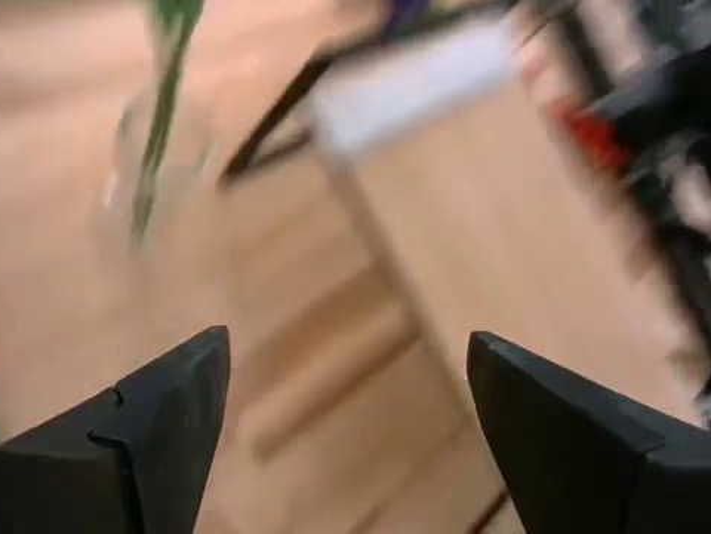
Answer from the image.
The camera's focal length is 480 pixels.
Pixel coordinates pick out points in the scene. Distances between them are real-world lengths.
Pixel column 471, row 77 and pixel column 292, row 335 are 9.3 inches apart.
Pixel column 427, row 150 and pixel column 348, row 396 are 8.6 inches apart.
Pixel column 634, row 52 and pixel column 375, row 370 are 25.2 inches apart.
The distance between the lens and pixel column 471, row 77 is 13.2 inches.
Of the two, pixel column 634, row 52 and pixel column 427, row 150, the farther is pixel column 634, row 52.
The image puts pixel column 375, row 370 at a depth of 17.0 inches.
